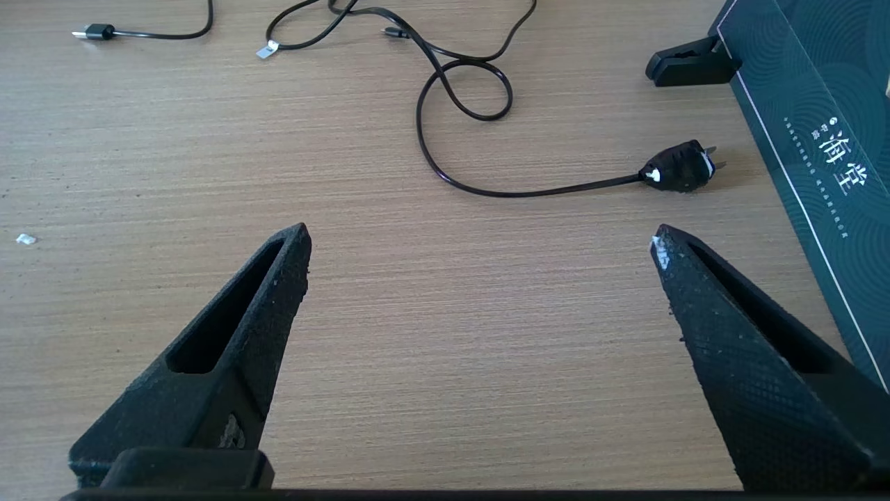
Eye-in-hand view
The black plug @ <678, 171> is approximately 1.2 inches in width.
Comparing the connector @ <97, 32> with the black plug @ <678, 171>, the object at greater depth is the connector.
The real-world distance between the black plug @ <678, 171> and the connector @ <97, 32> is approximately 17.3 inches.
